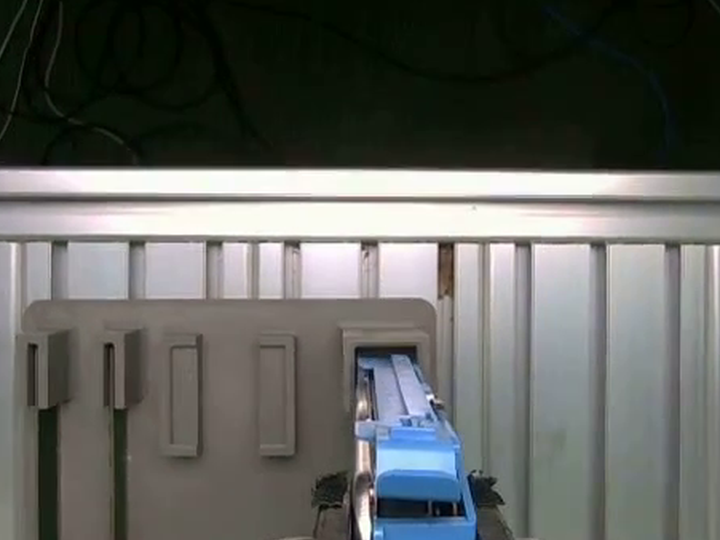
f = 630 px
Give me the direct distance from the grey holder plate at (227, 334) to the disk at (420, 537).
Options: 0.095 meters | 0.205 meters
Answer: 0.205 meters
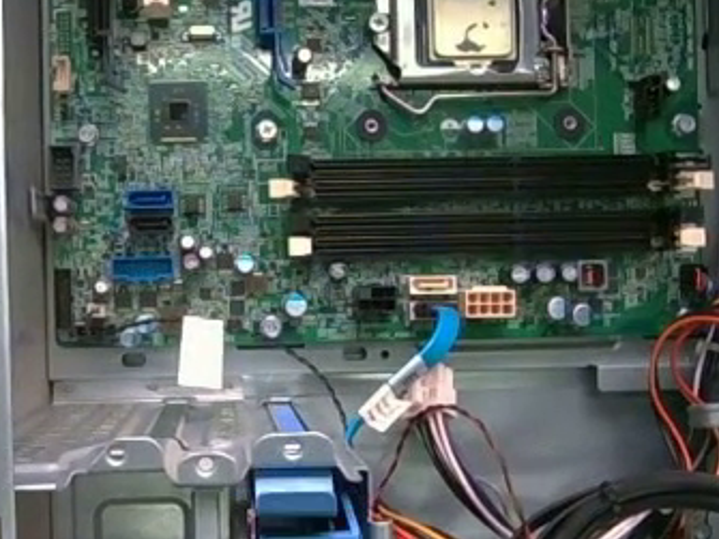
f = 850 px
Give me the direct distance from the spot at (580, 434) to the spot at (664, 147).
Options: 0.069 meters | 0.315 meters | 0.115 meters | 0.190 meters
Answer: 0.115 meters
